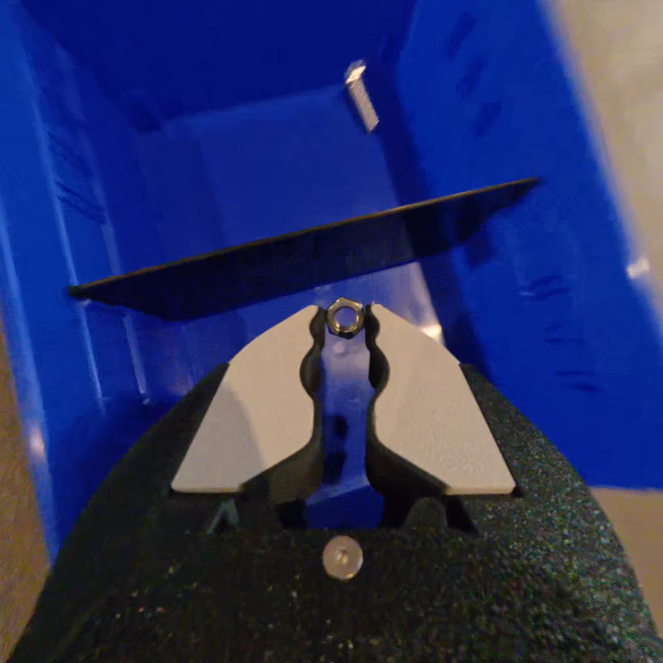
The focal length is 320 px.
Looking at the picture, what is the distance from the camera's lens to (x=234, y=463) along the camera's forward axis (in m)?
0.067

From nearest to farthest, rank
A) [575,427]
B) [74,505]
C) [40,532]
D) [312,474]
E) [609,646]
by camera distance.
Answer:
[609,646] < [312,474] < [74,505] < [575,427] < [40,532]

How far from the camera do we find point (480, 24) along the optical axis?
15.2 cm

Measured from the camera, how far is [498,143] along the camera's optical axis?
15.9 centimetres

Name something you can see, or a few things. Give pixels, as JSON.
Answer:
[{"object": "small nut", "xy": [344, 322]}]

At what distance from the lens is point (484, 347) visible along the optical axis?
208mm

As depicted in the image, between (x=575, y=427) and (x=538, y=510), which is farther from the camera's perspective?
(x=575, y=427)

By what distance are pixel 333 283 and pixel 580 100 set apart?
0.469ft

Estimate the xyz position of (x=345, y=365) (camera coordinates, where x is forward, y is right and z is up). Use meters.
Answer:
(0.208, 0.010, -0.023)

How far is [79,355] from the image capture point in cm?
12.4

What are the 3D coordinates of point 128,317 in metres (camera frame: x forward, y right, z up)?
(0.157, -0.095, 0.006)

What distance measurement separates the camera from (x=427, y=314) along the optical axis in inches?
8.44

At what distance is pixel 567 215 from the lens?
0.134 meters

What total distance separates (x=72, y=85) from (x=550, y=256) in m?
0.247

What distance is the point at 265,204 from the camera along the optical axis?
21.8cm

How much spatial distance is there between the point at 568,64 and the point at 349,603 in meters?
0.183

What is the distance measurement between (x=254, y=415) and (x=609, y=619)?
0.232 ft

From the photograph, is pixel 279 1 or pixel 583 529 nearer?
pixel 583 529
